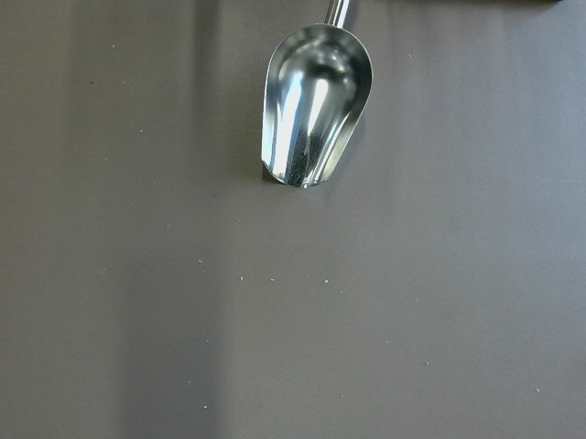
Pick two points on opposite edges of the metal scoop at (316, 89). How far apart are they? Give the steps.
Real size ≈ 14.6 cm
Opposite edges: (311, 185), (321, 24)
Size in pixels = √((321 - 311)² + (185 - 24)²) = 161 px
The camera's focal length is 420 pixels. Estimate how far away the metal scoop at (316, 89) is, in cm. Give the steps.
Distance = focal length × real size / size in pixels = 420 × 14.6 / 161 = 38.1 cm
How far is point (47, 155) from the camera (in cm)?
40.7
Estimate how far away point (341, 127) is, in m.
0.40
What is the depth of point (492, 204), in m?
0.42
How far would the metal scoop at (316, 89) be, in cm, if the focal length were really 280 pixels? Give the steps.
Distance = focal length × real size / size in pixels = 280 × 14.6 / 161 = 25.4 cm
